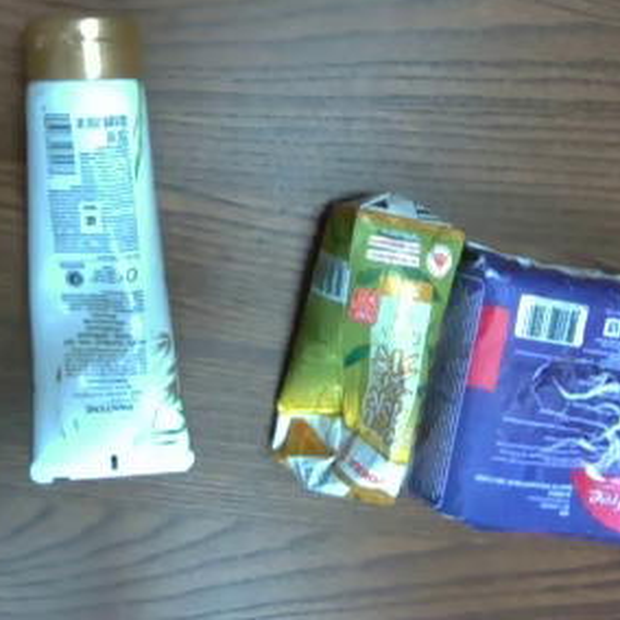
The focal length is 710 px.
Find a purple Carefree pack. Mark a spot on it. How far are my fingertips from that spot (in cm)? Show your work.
Where the fingertips would meet: at (249, 480), depth ≈ 9.5 cm
Purple Carefree pack: at (577, 348), depth ≈ 31.7 cm
Ahead = object depth − fingertip depth = 31.7 − 9.5 = 22.2 cm
Right of the fingertips ≈ 14.5 cm
Down from the fingertips ≈ 1.9 cm
Total distance = √(ahead² + right² + down²) = √(22.2² + 14.5² + 1.9²) = 26.6 cm
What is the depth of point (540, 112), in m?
0.364
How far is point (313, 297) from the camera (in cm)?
33.6
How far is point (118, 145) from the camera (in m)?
0.294
